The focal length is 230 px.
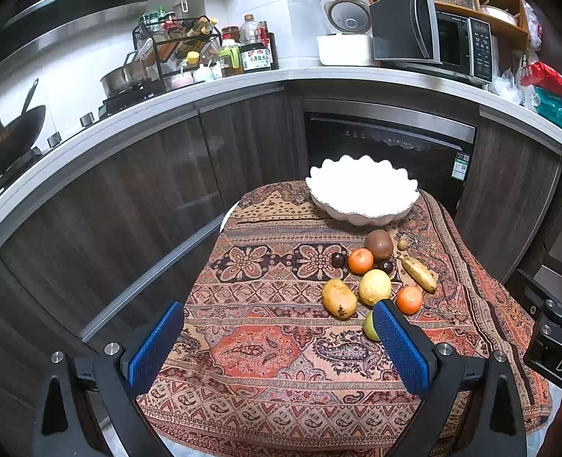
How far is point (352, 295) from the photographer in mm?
333

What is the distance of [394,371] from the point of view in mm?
251

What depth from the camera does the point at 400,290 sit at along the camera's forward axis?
33.2 cm

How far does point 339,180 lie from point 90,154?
0.624 metres

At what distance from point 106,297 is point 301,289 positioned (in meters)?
0.491

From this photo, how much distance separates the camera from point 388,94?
546mm

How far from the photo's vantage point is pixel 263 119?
696 millimetres

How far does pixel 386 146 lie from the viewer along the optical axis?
65.6 cm

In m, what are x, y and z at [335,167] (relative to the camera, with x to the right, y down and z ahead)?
(0.156, -0.175, 0.632)

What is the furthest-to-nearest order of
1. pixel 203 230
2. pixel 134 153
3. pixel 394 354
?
pixel 203 230 > pixel 134 153 > pixel 394 354

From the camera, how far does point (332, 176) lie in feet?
2.044

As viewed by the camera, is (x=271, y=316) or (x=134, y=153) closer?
(x=271, y=316)

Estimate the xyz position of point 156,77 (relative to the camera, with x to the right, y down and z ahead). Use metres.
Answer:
(-0.482, -0.597, 0.660)

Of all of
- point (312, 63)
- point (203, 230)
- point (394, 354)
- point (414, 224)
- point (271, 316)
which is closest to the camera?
point (394, 354)

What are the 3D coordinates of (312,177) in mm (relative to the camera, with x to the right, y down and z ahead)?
(82, -132, 586)

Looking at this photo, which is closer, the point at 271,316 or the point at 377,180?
the point at 271,316

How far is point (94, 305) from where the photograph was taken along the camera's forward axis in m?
0.416

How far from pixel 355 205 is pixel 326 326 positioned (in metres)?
0.336

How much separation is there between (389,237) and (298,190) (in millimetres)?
317

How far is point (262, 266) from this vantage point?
1.455 ft

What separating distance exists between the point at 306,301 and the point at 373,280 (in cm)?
11.8

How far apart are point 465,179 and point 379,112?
34.1 centimetres

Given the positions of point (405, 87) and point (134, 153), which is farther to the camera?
point (405, 87)
